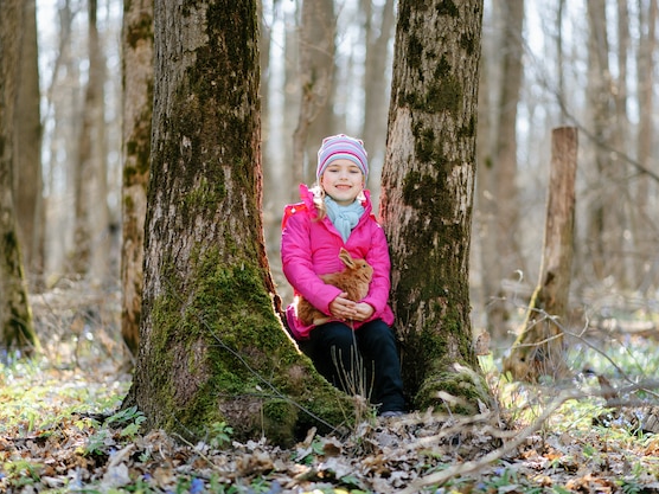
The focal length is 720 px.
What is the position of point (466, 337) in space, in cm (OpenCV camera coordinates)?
(88, 58, 466)

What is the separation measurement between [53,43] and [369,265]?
70.0 feet

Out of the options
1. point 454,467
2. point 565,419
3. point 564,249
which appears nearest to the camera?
point 454,467

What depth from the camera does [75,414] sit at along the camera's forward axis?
4.67 metres

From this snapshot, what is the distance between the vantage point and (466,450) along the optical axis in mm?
3834

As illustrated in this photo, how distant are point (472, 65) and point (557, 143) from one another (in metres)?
2.57

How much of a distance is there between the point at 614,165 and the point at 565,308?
9.52 meters

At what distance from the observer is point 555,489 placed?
3.51m

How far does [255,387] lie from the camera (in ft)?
13.1

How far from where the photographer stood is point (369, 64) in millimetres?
16772

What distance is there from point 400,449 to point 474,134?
2259mm

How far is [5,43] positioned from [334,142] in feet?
16.6

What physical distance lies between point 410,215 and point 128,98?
3371 millimetres

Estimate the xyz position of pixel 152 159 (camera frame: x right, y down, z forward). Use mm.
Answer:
(-1073, -531, 4399)

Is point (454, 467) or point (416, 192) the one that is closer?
point (454, 467)

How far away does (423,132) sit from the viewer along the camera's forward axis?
4.68 meters

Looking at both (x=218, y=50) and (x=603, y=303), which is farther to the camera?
(x=603, y=303)

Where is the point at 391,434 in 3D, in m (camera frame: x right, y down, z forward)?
(0.34, 1.04, 4.01)

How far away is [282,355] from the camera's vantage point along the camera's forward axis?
4.14 metres

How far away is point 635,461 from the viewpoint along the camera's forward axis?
4082 millimetres

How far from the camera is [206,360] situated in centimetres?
404

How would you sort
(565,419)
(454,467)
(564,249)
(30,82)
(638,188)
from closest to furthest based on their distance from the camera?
(454,467), (565,419), (564,249), (30,82), (638,188)

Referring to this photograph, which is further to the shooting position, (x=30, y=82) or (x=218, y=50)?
(x=30, y=82)
